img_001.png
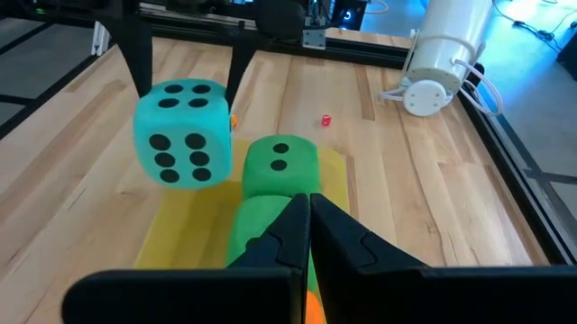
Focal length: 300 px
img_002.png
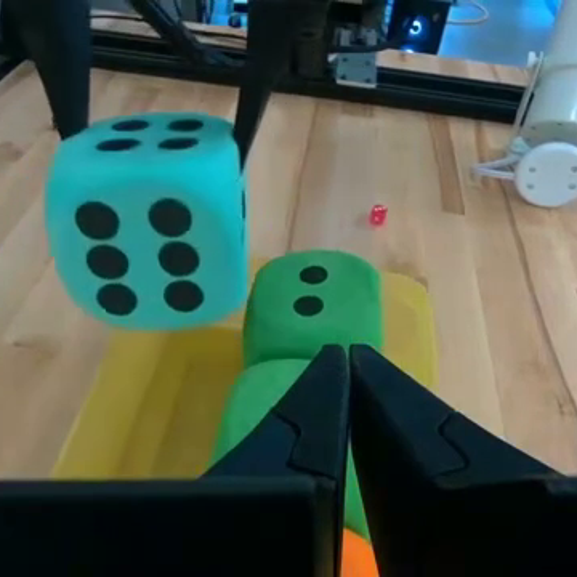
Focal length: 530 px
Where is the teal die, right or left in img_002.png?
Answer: Left
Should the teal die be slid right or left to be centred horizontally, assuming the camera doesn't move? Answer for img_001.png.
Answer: Right
